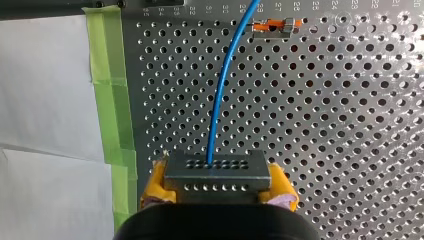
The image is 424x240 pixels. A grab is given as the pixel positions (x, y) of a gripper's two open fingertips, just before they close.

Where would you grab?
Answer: [[272, 53], [273, 4]]

